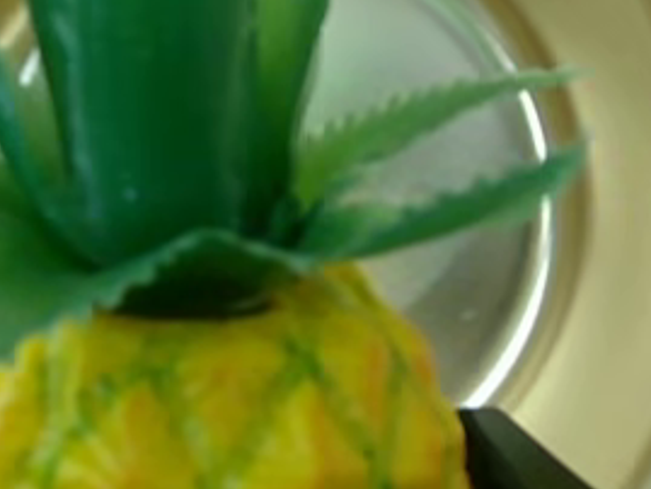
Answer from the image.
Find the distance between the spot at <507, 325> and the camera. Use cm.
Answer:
19.7 cm
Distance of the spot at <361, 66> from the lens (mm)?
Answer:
194 mm
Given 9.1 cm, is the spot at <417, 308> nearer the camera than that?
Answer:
No
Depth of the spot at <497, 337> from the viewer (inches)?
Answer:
7.8 in
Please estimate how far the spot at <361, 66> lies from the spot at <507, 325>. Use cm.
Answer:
6.2 cm
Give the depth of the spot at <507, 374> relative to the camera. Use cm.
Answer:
19.7 cm
